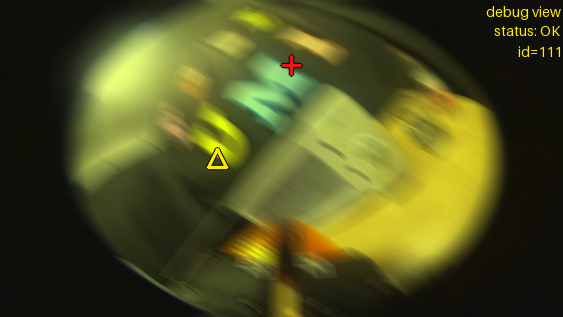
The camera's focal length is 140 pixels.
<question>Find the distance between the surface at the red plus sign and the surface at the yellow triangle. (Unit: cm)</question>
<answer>72.1</answer>
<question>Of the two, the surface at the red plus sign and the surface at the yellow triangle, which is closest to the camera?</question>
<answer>surface at the red plus sign</answer>
